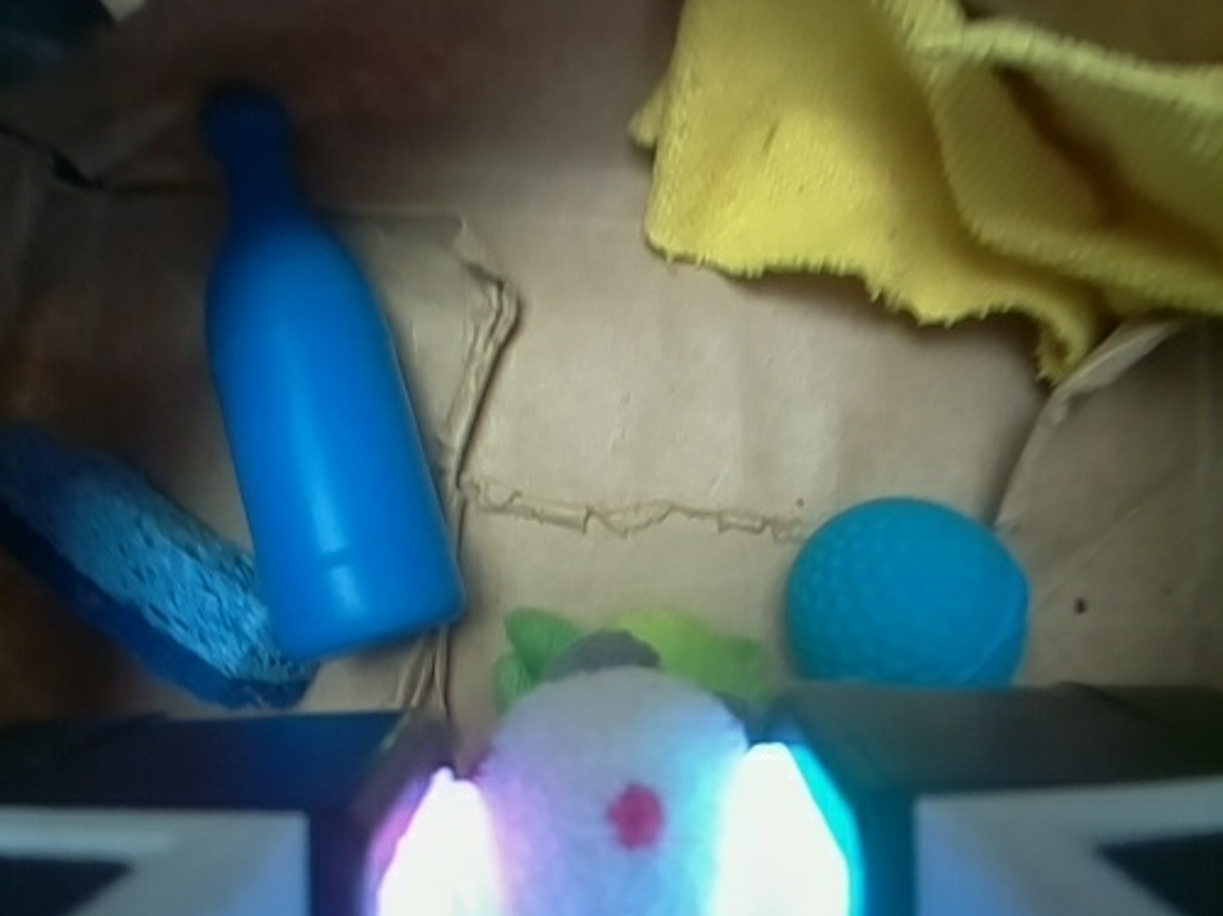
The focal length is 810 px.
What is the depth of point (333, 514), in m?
0.14
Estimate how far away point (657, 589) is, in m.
0.17
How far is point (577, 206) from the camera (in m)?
0.17
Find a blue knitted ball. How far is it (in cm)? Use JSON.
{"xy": [909, 594], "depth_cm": 12.8}
